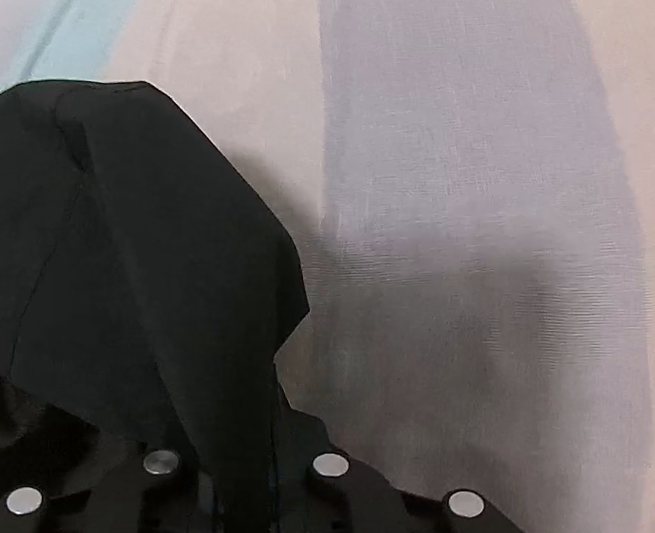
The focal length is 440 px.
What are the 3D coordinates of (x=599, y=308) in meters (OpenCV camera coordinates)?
(0.108, 0.016, 0.147)

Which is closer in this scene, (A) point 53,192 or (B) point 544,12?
(A) point 53,192

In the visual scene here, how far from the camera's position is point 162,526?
61 mm

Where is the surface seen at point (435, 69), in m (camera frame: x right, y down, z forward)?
(0.055, -0.092, 0.190)

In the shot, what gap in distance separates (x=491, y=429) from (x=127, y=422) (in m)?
0.12

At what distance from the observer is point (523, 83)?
17.8 centimetres

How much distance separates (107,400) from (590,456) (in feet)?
0.55

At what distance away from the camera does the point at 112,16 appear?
267 millimetres

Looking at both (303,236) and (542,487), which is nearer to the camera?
(542,487)

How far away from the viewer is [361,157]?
18.7 centimetres

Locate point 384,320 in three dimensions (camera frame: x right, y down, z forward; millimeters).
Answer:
(22, 21, 166)

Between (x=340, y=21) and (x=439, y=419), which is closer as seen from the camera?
(x=439, y=419)

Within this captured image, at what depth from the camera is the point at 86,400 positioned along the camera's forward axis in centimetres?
10.6

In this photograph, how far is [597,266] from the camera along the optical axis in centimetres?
15.1

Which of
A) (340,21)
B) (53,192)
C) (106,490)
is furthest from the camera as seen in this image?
(340,21)

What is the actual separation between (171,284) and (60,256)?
1.79 inches

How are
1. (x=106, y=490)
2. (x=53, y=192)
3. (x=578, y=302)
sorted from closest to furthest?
(x=106, y=490) < (x=53, y=192) < (x=578, y=302)

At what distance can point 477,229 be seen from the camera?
167 mm

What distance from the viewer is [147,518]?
2.36 inches

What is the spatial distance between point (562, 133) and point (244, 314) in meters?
0.16

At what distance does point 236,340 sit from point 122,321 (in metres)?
0.04

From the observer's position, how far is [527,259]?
159 mm

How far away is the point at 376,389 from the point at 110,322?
97 mm
